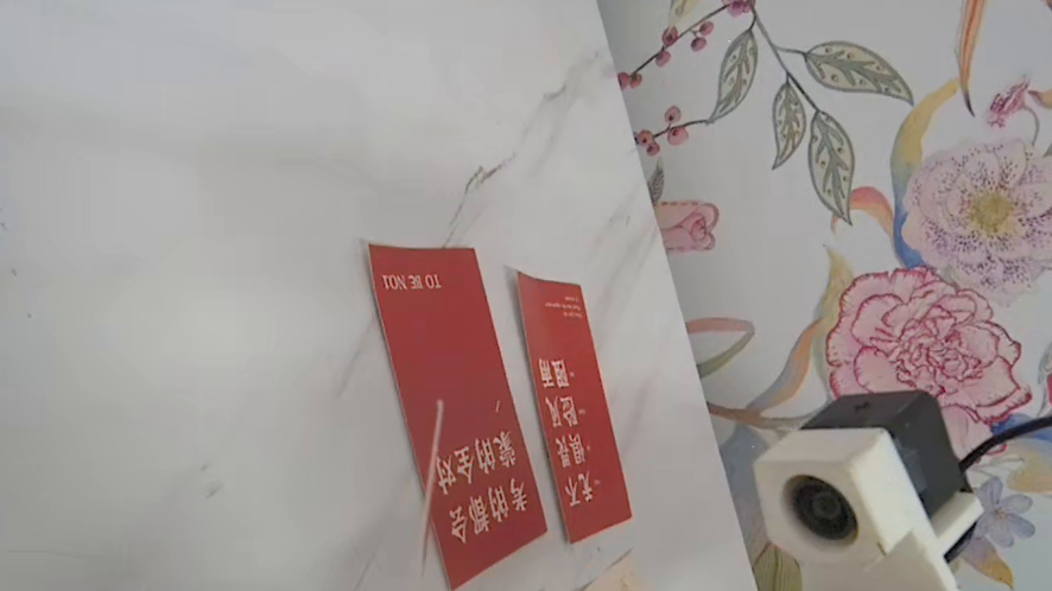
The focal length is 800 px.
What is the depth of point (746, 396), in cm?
72.5
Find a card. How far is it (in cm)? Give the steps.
Position in the image: (485, 513)
Edges: (420, 249), (498, 561)
Span in pixels = √((498 - 420)² + (561 - 249)²) = 322 px
Actual span ≈ 14.2 cm
Distance = focal length × actual span / span in pixels = 800 × 14.2 / 322 = 35.3 cm
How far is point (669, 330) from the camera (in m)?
0.639
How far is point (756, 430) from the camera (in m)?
0.724
